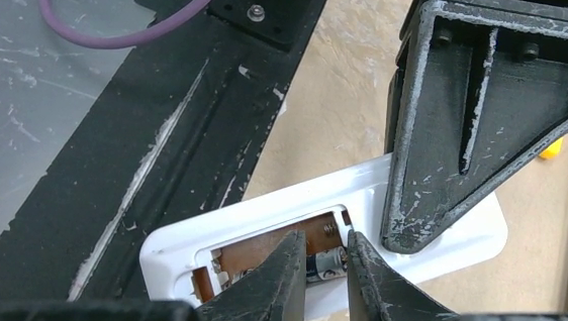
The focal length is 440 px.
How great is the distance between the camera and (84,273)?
251 mm

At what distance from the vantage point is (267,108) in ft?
1.05

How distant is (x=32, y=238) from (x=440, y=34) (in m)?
0.23

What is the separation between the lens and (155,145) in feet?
0.95

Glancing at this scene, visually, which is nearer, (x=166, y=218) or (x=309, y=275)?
(x=309, y=275)

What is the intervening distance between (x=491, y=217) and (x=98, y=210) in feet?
0.70

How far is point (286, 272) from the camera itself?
0.330ft

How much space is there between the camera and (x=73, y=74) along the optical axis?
0.30m

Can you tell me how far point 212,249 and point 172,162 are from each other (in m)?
0.14

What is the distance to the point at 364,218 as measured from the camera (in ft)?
0.51

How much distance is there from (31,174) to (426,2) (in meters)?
0.24

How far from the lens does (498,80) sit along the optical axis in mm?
142

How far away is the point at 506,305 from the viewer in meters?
0.29

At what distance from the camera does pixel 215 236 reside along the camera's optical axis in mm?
159

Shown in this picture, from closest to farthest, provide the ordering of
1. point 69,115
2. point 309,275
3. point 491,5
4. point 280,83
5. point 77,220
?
point 491,5
point 309,275
point 77,220
point 69,115
point 280,83

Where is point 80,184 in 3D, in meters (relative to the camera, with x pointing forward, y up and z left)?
(0.269, -0.014, 0.118)

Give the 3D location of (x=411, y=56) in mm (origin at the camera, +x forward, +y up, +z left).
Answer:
(142, 35, -42)

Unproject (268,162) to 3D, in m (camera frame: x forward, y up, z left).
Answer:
(0.300, -0.001, 0.010)

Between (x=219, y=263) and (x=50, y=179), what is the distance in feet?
0.51

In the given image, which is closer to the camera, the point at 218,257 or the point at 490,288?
the point at 218,257

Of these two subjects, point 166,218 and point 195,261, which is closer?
point 195,261

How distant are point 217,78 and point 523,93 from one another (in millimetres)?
222

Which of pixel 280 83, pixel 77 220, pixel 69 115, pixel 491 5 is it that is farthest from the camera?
pixel 280 83
